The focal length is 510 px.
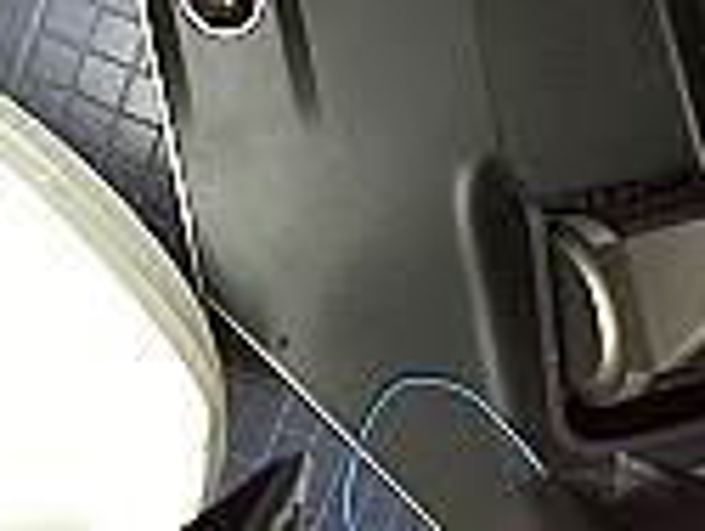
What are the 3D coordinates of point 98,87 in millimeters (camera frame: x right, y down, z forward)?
(-257, -180, 526)

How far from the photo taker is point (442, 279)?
1.182 feet

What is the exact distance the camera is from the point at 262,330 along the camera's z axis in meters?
0.347

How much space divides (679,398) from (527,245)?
7.70 inches

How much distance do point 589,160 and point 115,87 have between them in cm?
46.1

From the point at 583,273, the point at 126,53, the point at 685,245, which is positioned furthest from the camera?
the point at 126,53

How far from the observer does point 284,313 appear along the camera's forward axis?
0.348 m

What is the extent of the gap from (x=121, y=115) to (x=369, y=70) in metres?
0.308

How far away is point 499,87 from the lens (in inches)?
15.88

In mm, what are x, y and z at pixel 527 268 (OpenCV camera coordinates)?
(118, 2, 335)

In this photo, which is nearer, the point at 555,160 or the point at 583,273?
the point at 583,273

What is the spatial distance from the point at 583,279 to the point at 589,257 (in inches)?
0.56

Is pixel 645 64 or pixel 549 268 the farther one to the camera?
pixel 645 64

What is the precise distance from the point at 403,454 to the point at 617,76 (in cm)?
35.2

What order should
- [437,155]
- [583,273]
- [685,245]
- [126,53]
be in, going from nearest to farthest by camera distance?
[685,245] → [583,273] → [437,155] → [126,53]

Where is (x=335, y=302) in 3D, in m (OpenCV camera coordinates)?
(-0.011, 0.026, 0.353)

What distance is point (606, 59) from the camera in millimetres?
414

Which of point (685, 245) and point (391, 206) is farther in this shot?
point (391, 206)

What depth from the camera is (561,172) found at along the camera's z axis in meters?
0.403

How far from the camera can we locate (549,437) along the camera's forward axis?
1.175 feet

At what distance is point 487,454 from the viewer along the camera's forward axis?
14.40 inches

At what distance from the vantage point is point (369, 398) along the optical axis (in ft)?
1.162

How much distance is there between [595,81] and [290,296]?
30.6cm
